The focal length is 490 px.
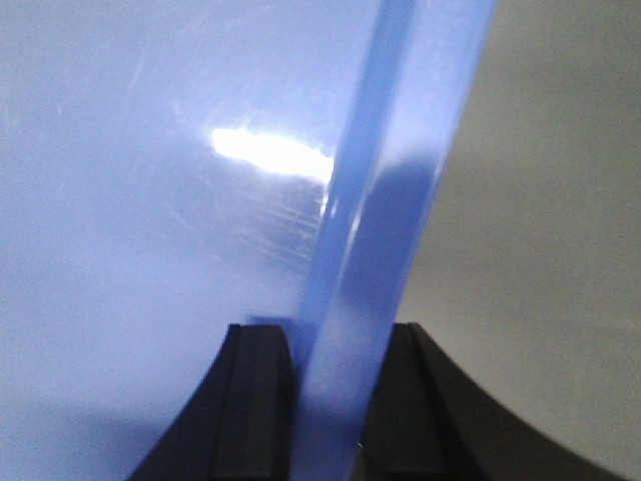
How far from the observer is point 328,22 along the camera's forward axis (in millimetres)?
137

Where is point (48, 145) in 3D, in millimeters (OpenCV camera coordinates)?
(-77, -22, 142)

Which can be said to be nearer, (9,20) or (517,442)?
(517,442)

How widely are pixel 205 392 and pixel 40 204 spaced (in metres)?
0.09

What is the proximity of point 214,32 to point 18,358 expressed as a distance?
0.11m

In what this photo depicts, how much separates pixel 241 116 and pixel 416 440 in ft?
0.32

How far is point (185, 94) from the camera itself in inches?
5.50

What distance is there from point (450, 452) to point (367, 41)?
0.345ft

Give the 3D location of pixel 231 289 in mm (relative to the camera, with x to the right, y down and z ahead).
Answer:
(-26, 19, 148)

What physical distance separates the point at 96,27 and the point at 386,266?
0.11 m

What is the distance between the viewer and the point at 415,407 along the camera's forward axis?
0.270 feet

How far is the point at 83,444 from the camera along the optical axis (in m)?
0.15

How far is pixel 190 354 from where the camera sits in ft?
0.49

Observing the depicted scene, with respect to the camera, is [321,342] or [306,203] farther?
[306,203]

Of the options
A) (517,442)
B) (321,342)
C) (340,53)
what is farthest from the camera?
(340,53)

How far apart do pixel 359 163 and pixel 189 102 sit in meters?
0.05

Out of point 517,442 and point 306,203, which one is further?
point 306,203

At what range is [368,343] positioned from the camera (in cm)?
9.3

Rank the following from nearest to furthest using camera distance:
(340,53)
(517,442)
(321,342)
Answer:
(517,442) → (321,342) → (340,53)

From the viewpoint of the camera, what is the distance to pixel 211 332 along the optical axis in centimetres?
15.0

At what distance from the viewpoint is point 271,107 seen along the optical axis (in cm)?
13.8

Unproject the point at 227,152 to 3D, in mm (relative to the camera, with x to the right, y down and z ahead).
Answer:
(-26, -20, 142)

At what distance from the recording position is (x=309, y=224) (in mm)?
144
